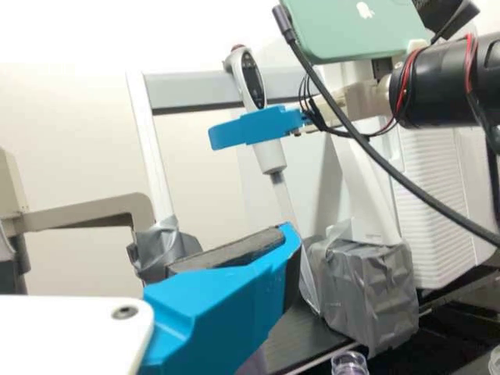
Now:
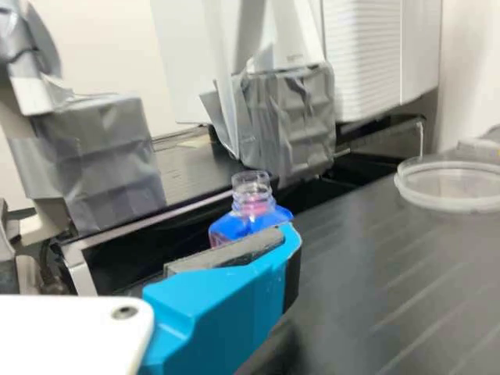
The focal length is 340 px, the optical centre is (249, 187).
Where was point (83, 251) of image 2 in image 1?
out of view
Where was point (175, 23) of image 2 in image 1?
[261, 189]
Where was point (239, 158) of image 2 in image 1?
[322, 316]
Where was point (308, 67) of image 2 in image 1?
[387, 246]
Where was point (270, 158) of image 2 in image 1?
[358, 327]
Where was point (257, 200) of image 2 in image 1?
out of view
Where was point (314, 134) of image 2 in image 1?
[398, 304]
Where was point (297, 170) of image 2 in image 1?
[384, 340]
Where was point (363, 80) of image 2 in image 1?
[438, 252]
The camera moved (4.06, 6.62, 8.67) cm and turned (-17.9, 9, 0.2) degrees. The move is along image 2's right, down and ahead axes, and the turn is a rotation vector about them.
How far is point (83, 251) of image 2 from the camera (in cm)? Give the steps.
In image 1: out of view, so can't triangulate
Depth by eye ~ 32.9 cm
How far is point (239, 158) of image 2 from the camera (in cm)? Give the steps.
In image 1: (322, 316)
Lens distortion: small
With the camera's turn undone = (322, 316) rotated by (17.9, -9, -0.2) degrees = (265, 202)
Shift in y = 202 - 158 = 44 px
Pixels from centre = 202 - 187 = 15 px
Depth = (focal length * move down - pixels from centre * move ahead) / shift = (340 * 6.62 - 15 * 8.67) / 44 = (2250.8 - 130.05) / 44 = 2120.75 / 44 = 48.2 cm
